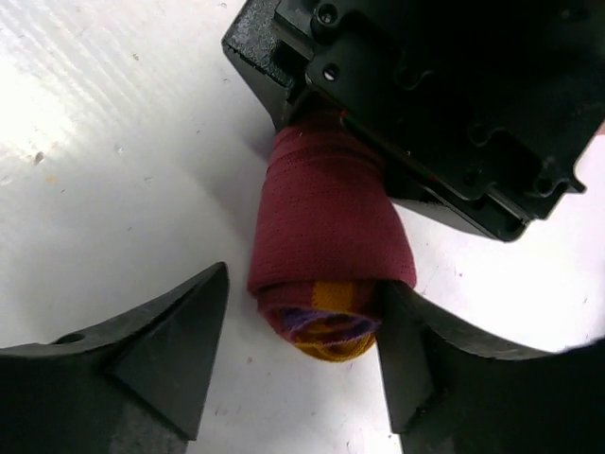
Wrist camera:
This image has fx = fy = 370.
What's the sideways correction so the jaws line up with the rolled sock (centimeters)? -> right by 1.1
